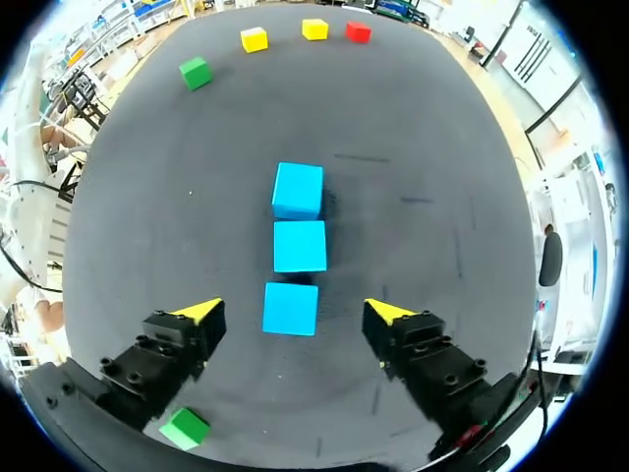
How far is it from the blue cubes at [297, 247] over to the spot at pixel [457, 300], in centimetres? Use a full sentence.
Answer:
A straight line from the blue cubes at [297, 247] to the spot at pixel [457, 300] would be 15.4 centimetres long.
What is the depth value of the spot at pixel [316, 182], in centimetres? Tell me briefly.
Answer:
The depth of the spot at pixel [316, 182] is 13.0 centimetres.
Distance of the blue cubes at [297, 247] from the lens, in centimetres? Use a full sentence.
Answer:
The distance from the camera to the blue cubes at [297, 247] is 11.9 centimetres.
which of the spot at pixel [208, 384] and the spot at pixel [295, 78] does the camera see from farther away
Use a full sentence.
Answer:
Between the spot at pixel [295, 78] and the spot at pixel [208, 384], the one that lies farther from the camera is the spot at pixel [295, 78].
